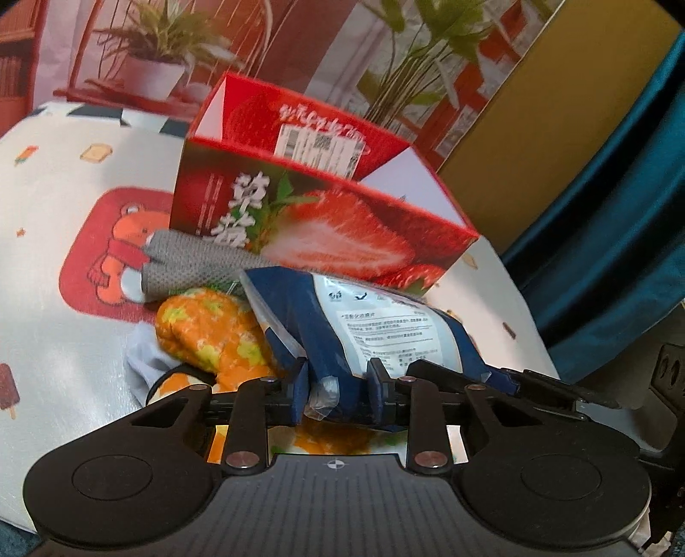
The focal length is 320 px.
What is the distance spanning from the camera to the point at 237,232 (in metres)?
0.27

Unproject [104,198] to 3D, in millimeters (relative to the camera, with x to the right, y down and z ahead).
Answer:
(-262, -102, 280)

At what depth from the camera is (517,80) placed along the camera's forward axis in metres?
0.56

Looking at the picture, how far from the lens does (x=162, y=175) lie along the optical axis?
1.145ft

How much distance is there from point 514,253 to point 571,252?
21.2cm

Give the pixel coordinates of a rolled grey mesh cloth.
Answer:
(192,261)

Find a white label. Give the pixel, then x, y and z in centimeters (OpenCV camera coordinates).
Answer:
(377, 338), at (2.3, 2.8, 18.2)

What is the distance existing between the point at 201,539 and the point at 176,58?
2.351ft

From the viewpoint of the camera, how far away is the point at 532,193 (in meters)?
0.69

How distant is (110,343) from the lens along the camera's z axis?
20.4 centimetres

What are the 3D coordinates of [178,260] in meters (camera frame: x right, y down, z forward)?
(-0.130, -0.024, 0.241)

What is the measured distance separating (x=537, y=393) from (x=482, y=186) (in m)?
0.69

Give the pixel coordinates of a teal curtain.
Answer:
(620, 214)

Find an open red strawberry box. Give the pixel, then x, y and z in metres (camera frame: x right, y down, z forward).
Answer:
(325, 201), at (-0.010, -0.074, 0.264)

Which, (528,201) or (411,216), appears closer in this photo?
(411,216)

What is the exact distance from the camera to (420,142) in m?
0.71

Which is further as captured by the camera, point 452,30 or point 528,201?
point 528,201

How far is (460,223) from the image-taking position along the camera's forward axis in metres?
0.35

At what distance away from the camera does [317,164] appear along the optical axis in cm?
46.9

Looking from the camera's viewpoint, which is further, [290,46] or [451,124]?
[451,124]

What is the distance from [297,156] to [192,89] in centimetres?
32.9
